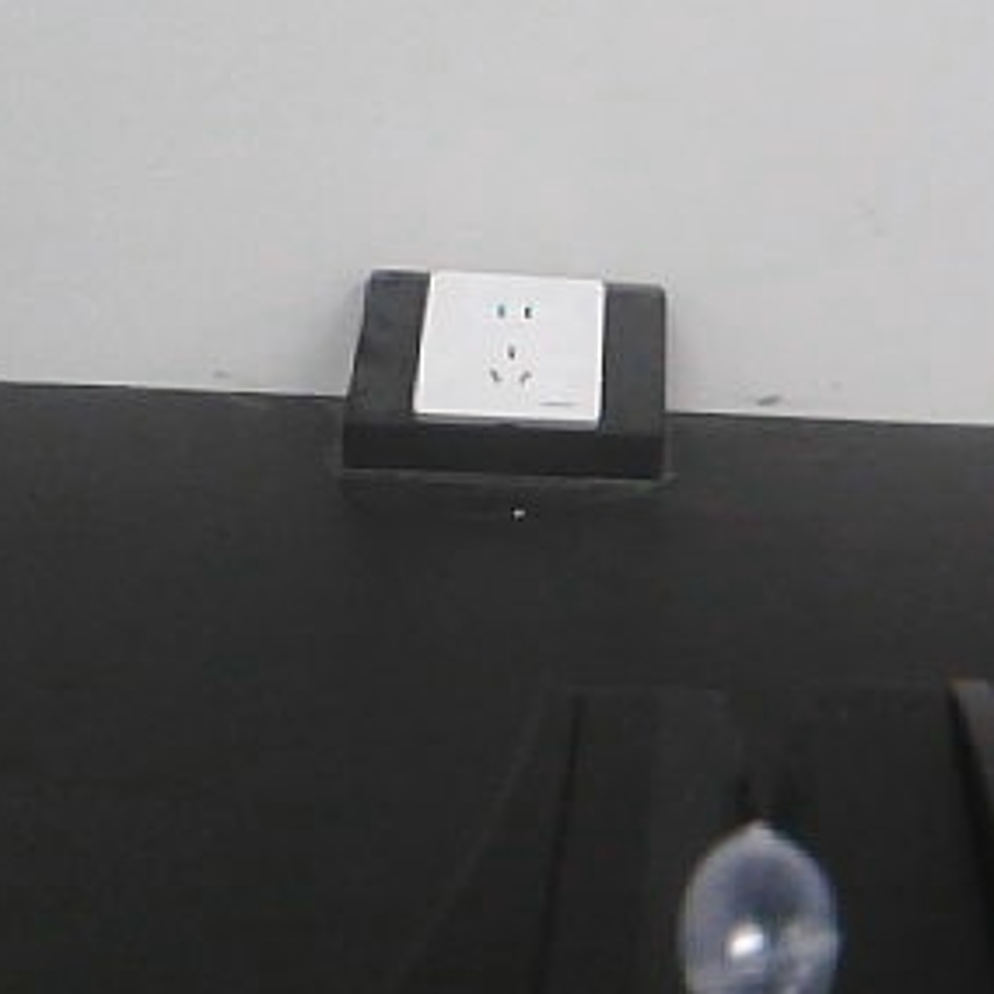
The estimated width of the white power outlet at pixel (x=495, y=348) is 85 mm.
